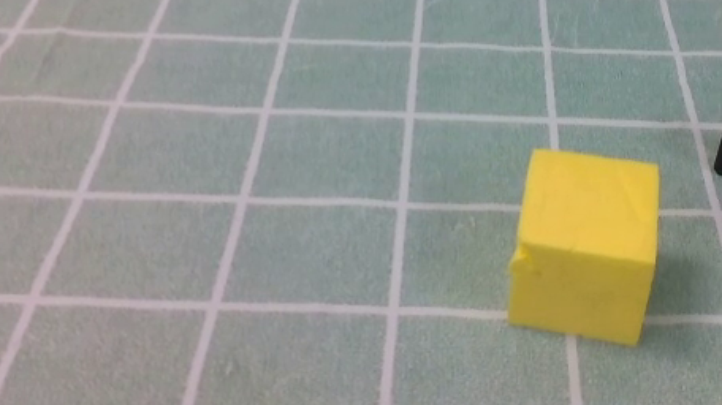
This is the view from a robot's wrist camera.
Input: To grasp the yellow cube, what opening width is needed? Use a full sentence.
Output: A grasp on the yellow cube requires a jaw opening of about 1.4 in.
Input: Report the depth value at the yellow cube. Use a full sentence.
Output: The distance between the lens and the yellow cube is 9.4 in.
